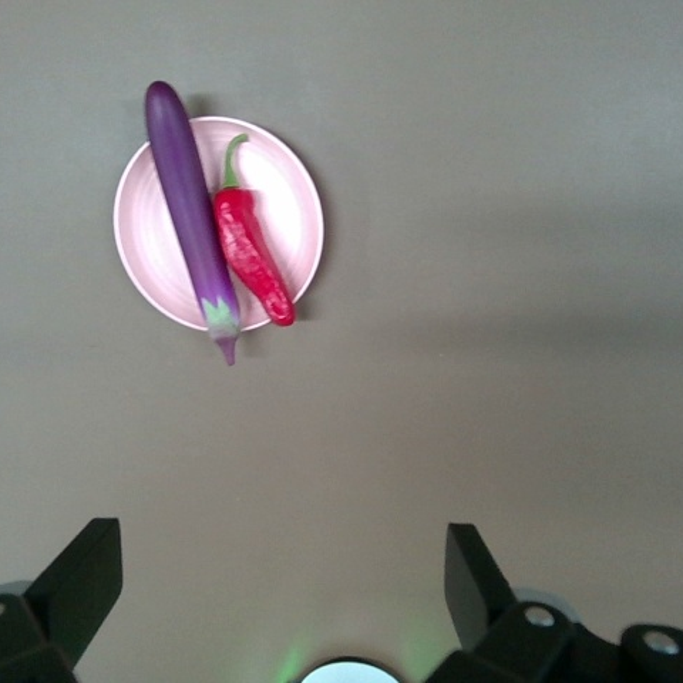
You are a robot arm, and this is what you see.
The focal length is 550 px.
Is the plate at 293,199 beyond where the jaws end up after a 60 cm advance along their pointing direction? No.
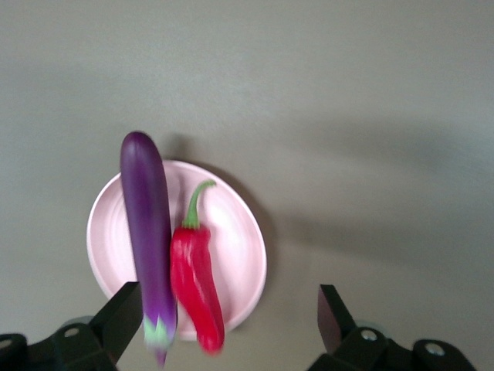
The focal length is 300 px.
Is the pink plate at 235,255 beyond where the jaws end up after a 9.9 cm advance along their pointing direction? Yes.
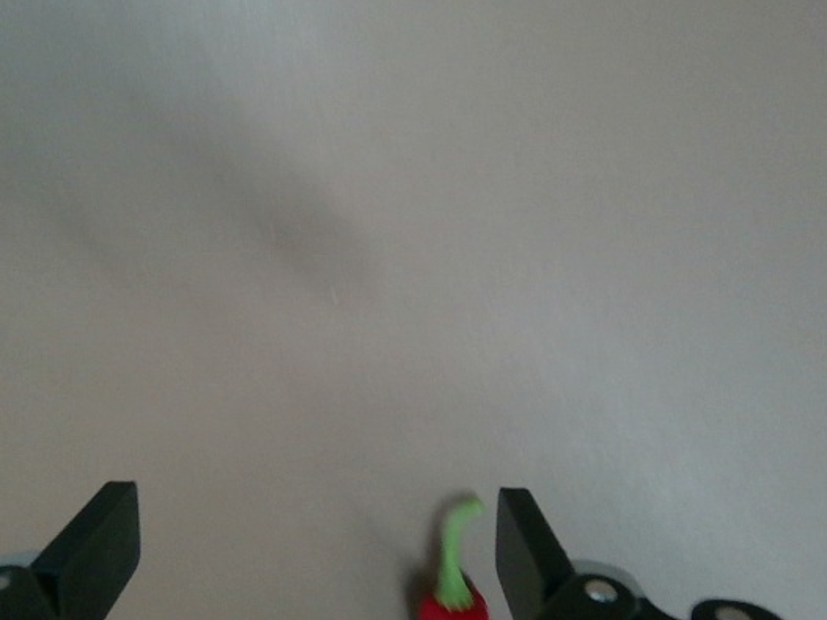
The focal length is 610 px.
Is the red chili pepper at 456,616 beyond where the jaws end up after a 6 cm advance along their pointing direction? Yes.
